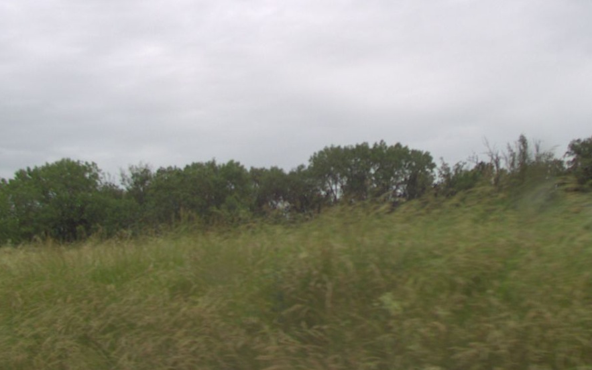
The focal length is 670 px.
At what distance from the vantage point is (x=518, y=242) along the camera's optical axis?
4990 mm

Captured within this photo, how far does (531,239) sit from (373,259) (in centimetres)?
150

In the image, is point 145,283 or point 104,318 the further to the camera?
point 145,283

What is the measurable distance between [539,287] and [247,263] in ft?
8.87

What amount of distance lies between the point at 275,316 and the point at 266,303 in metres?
0.19

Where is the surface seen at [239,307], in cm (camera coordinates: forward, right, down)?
(615, -52, 111)

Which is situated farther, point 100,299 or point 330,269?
point 100,299

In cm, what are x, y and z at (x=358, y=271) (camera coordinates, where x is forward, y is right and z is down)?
(549, 51, 70)

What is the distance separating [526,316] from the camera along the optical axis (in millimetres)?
4131

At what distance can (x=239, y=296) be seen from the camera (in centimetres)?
578

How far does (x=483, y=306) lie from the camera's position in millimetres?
4820

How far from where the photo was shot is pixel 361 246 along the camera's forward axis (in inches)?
220

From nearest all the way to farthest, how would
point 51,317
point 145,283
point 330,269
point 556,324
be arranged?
point 556,324 → point 330,269 → point 51,317 → point 145,283

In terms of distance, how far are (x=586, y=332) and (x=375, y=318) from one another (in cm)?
168

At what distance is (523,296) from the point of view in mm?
4680

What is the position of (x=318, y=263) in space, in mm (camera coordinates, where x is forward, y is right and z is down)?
(6123, 203, 709)

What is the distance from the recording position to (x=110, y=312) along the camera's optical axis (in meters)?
6.73

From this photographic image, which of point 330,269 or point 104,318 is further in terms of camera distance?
point 104,318

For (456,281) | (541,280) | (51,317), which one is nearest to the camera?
(541,280)

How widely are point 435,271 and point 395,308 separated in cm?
53

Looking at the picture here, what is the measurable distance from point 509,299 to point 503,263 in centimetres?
26

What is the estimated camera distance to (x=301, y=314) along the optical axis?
545cm

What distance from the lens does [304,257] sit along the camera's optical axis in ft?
19.5
